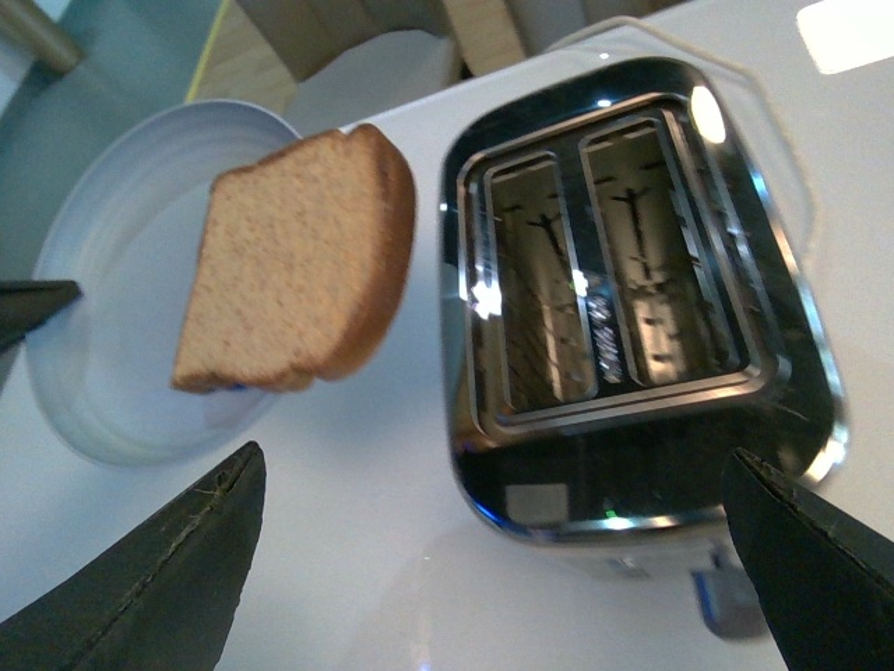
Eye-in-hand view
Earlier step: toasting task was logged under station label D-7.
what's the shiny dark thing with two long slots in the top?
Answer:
It's a toaster.
Which is nearer the gripper, the bread at (x=301, y=257) or the plate at (x=104, y=273)?
Answer:
the bread
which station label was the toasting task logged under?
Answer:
It was logged under station label D-7.
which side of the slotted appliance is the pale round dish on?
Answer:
The dish is to the left of the appliance.
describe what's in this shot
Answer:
A slice of bread is up in front of a pale plate, next to a shiny two-slot toaster on a white table, with dark gripper fingers at the bottom corners.
